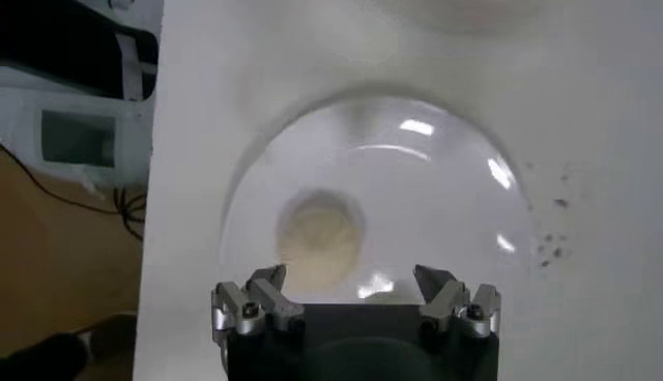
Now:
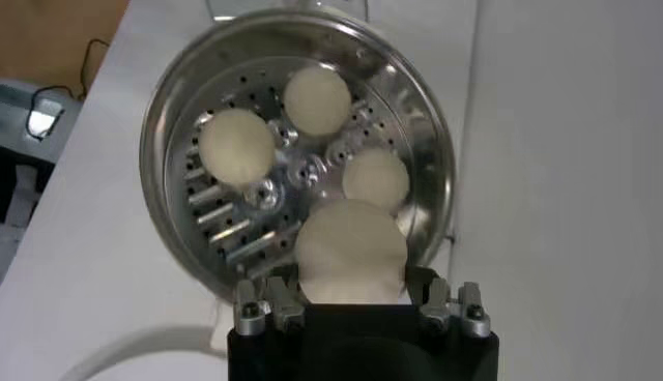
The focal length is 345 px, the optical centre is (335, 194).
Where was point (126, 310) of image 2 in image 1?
[297, 71]
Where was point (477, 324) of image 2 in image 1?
on the gripper
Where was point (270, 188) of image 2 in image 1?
out of view
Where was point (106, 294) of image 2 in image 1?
[270, 55]
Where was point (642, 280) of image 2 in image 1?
out of view
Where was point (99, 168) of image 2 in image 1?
out of view
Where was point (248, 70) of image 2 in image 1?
out of view
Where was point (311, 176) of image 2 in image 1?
out of view
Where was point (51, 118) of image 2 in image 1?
out of view
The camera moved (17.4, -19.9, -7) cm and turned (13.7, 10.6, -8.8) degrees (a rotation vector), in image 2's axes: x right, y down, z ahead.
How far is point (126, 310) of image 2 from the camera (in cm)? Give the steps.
Match in image 1: (297, 71)
Lens distortion: small
Without the rotation = (297, 71) rotated by (-13.7, -10.6, 8.8) degrees = (247, 147)
Shift in y = 147 − 310 = -163 px
Pixels from centre = 147 − 194 = -47 px
Depth = (focal length × move down − pixels from centre × move ahead) ÷ shift = (345 × (-19.9) − (-47) × (-7)) ÷ (-163) = (-6865.5 − 329) ÷ (-163) = -7194.5 ÷ (-163) = 44.1 cm
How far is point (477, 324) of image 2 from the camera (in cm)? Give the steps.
Match in image 1: it moves with the camera, so can't triangulate
Depth ≈ 14.5 cm
